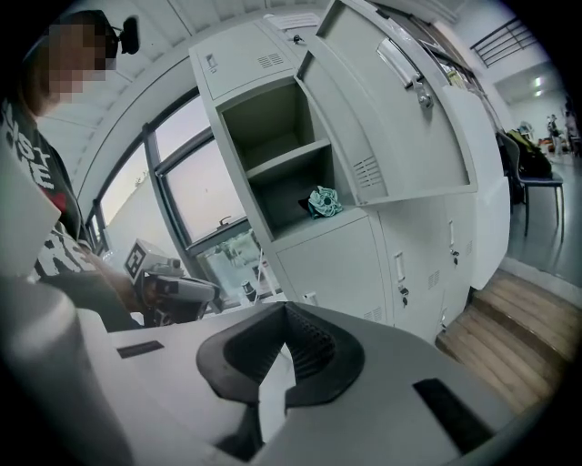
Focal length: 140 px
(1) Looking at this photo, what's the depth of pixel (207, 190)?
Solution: 103 cm
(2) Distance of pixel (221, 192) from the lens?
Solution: 103 cm
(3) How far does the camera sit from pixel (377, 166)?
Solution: 24 cm
